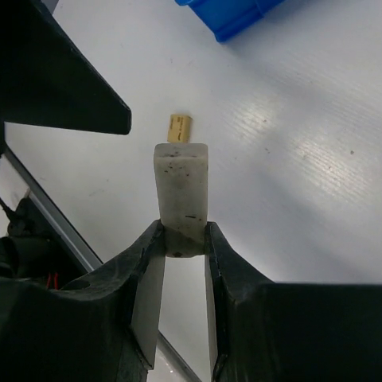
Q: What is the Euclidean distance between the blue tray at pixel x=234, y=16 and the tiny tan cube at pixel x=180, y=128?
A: 126 mm
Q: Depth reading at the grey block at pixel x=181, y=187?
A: 125 mm
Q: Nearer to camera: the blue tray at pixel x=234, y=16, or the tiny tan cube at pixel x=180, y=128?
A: the blue tray
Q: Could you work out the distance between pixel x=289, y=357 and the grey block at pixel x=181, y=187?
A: 98 mm
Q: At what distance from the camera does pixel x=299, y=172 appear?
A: 296 mm
